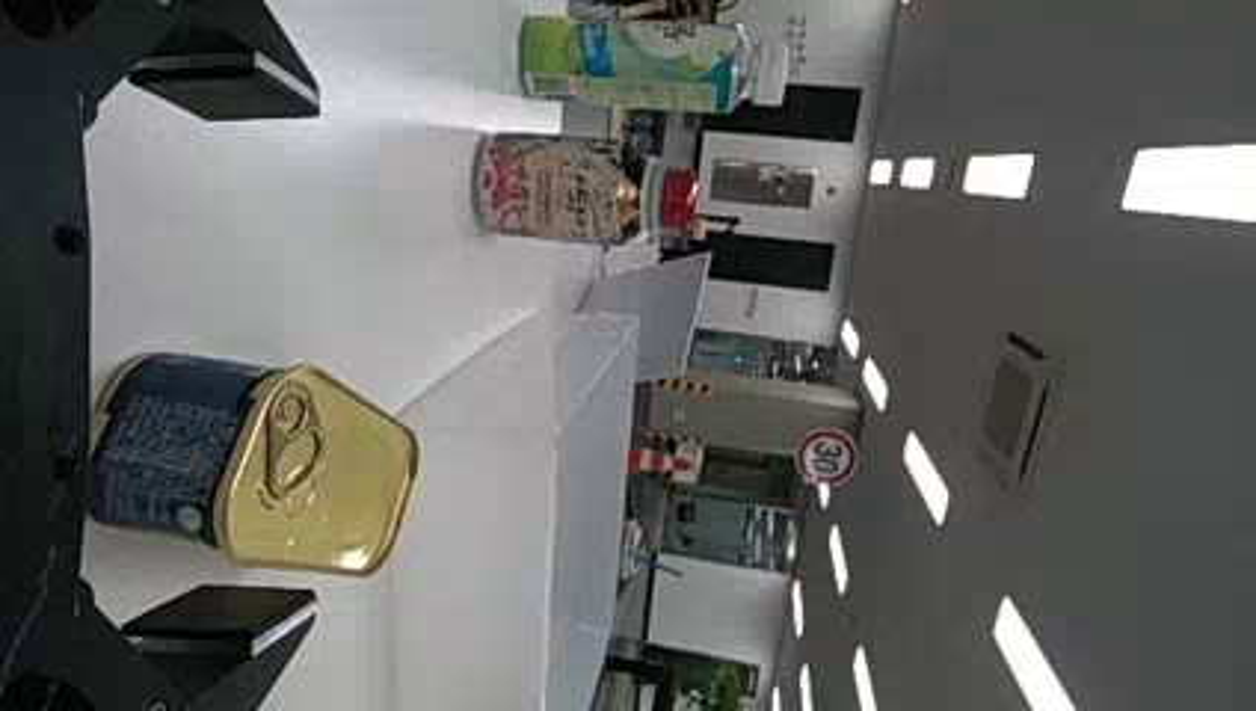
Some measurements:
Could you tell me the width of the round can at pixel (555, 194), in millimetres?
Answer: 61 mm
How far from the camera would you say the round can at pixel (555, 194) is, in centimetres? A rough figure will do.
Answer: 39 cm
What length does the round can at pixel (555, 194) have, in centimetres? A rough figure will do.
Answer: 10 cm
